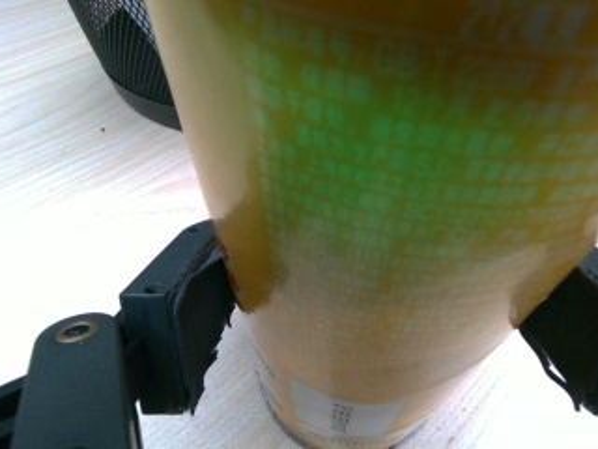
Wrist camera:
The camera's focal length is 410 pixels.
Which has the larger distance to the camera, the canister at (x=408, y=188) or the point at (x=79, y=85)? The point at (x=79, y=85) is further away.
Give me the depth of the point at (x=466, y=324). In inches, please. 2.3 in or so.
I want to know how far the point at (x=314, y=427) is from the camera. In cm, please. Its depth is about 9.5 cm.
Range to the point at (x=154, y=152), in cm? 23.5 cm or so.
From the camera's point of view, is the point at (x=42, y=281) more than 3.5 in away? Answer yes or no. yes
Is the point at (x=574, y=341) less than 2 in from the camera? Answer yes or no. no
